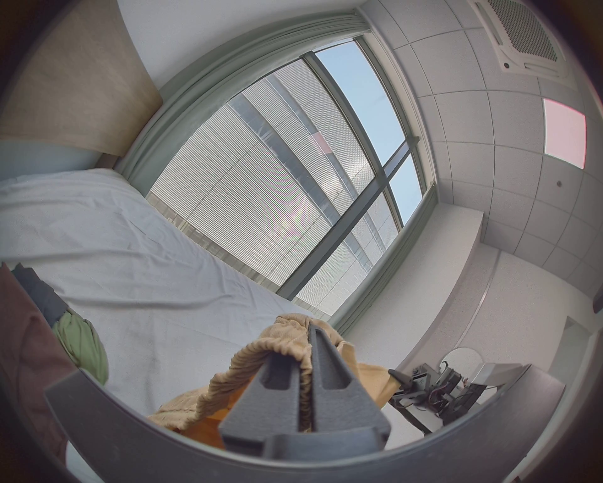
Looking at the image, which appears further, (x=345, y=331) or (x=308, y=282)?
(x=345, y=331)

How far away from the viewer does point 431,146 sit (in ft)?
5.115

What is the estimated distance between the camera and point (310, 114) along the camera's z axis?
1.148 meters

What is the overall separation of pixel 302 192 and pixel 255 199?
402 mm

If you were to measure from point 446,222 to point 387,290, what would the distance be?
1390 mm

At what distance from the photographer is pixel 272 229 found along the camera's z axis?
1.313 m

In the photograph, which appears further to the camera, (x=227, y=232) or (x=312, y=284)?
(x=312, y=284)

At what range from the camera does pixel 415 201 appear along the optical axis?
2124 millimetres

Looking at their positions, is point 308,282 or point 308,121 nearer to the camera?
point 308,121

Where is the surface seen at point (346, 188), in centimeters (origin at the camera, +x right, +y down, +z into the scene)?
(45.3, -53.2, 155.1)

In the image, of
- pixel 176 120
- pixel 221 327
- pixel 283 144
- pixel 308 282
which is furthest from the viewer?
pixel 308 282

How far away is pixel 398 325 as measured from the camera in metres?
1.616

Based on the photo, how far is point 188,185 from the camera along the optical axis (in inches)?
35.71

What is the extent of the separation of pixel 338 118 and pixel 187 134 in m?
1.264

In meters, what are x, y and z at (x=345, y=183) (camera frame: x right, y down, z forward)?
(0.446, -0.580, 1.529)

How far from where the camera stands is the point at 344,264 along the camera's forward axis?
171.7 centimetres

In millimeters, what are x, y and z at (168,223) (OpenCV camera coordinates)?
(-760, -107, 773)

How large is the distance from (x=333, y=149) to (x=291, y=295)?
1394 millimetres

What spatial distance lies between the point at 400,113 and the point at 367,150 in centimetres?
89.6

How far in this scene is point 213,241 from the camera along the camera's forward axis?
1.104 m

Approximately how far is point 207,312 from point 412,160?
2724mm

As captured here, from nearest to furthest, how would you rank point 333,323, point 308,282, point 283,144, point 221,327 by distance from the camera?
point 221,327, point 283,144, point 308,282, point 333,323

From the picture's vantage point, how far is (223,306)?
605 mm
